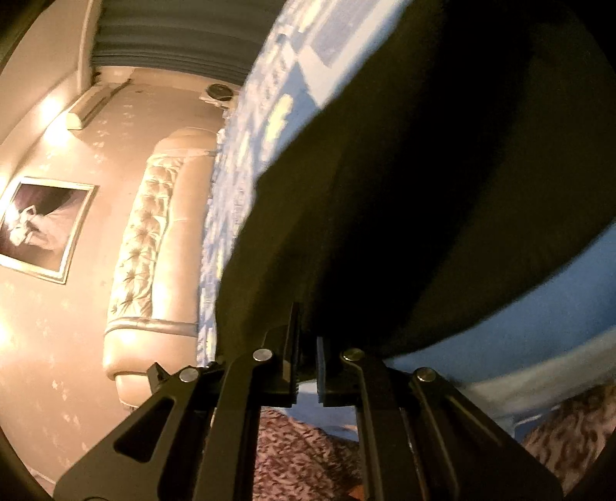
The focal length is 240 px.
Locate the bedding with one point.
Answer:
(558,301)

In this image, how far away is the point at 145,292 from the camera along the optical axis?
1021 millimetres

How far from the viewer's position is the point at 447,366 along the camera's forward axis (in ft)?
0.26

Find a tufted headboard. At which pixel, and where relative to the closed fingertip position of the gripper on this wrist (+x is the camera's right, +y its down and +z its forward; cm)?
(150, 239), offset (-93.5, -9.7, 105.2)

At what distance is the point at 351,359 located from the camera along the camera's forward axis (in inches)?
3.00

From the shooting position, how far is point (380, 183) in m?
0.09

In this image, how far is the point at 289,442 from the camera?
24.5 centimetres

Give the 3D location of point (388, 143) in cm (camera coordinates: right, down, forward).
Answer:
(3.1, -4.2, 8.3)

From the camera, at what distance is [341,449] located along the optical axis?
9.76 inches

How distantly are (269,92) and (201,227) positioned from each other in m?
1.01

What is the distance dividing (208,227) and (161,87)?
256.1cm

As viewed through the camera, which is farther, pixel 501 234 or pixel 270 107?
pixel 270 107

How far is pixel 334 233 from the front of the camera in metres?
0.10

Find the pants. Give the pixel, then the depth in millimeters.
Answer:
(443, 174), 87 millimeters

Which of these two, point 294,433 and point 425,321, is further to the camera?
point 294,433

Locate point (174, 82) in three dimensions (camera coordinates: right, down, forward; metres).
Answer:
(-1.719, -2.130, 2.108)

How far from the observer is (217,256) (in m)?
0.78

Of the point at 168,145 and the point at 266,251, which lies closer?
the point at 266,251

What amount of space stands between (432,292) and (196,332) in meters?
1.16

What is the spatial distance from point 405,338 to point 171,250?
1.33 m
